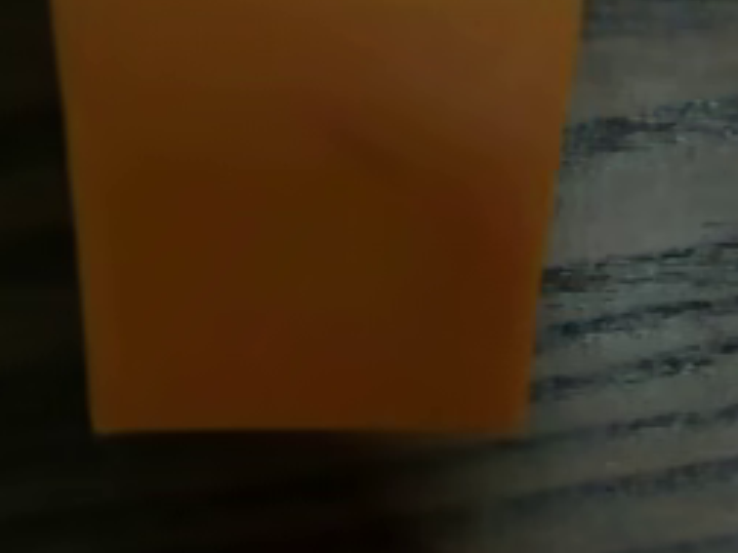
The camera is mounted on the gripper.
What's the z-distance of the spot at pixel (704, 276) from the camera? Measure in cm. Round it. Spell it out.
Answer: eight centimetres
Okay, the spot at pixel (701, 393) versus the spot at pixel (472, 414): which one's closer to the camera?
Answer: the spot at pixel (472, 414)
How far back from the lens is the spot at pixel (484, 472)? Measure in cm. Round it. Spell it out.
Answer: nine centimetres
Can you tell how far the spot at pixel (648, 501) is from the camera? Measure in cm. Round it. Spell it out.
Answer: nine centimetres
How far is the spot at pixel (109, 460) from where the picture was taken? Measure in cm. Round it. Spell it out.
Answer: eight centimetres
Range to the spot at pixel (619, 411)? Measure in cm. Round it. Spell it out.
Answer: nine centimetres
